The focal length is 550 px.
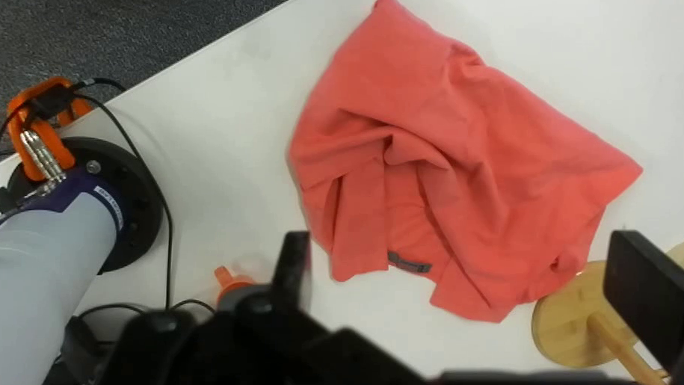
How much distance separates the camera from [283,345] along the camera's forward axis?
4.00 inches

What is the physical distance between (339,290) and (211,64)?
311 millimetres

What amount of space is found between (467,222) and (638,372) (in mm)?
249

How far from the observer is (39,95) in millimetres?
546

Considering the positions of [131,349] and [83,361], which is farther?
[83,361]

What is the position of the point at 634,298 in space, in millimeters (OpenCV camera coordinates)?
(76, 28, 142)

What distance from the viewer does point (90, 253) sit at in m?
0.50

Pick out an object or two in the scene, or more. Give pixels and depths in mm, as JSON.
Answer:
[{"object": "white table", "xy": [678, 58], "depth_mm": 617}, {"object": "shirt", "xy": [505, 133], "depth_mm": 609}]

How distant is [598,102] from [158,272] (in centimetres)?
55.1

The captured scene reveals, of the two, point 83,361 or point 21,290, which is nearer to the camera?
point 21,290

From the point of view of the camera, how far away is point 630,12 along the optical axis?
1.942 feet

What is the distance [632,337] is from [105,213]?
631 millimetres

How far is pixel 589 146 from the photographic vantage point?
2.024 ft

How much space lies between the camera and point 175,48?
1.28 m

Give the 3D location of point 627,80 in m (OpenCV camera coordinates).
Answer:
(0.328, -0.129, 0.621)

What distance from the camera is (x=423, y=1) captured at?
56.8cm

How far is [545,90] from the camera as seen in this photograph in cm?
61.6

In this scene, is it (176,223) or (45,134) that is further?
(176,223)
